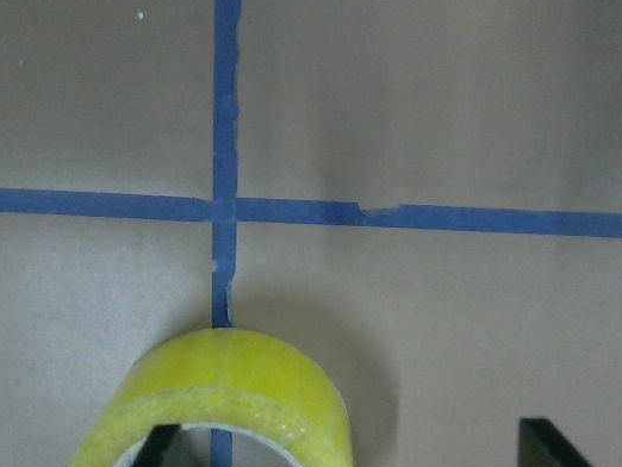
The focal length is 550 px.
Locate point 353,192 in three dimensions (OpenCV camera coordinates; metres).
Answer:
(0.017, -0.017, 0.223)

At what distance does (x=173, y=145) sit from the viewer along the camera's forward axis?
0.220 meters

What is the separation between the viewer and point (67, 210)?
8.87 inches

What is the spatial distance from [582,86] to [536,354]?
11.2 cm

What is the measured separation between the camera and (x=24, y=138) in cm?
21.9

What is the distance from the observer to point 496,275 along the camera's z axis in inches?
9.11

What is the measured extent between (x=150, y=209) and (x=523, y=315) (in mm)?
162

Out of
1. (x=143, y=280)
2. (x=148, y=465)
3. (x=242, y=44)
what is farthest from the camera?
(x=143, y=280)

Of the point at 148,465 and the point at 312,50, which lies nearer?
the point at 148,465

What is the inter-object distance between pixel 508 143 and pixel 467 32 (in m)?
0.045

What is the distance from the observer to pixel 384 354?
24.0 cm

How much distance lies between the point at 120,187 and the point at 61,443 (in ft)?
0.408

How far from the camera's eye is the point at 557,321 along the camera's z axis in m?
0.236

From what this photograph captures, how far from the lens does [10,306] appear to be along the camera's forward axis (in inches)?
9.30

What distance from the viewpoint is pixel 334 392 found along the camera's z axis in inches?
9.30

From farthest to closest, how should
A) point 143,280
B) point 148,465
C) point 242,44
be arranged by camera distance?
point 143,280 → point 242,44 → point 148,465

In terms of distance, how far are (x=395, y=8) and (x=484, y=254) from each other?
10.3 cm

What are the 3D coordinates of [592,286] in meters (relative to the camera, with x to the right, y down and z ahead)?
(0.118, 0.022, 0.232)

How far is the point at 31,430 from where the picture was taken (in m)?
0.250

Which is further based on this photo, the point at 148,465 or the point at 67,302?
the point at 67,302

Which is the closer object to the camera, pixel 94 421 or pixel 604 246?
pixel 604 246

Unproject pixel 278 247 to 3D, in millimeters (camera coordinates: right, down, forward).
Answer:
(-14, 6, 229)

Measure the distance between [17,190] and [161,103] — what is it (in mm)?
70
